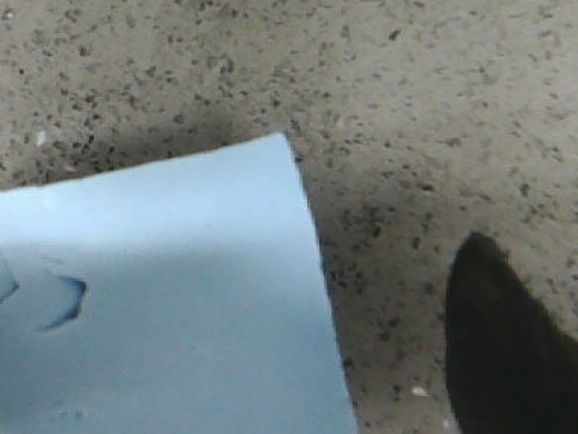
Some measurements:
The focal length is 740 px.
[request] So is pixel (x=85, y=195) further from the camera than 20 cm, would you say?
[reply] No
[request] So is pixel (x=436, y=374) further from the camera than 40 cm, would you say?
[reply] No
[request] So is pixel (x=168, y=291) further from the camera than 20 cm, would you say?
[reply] No
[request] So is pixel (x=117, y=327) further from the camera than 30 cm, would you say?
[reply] No
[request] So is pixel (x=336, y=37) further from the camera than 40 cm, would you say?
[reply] No
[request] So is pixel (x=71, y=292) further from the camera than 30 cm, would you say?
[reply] No
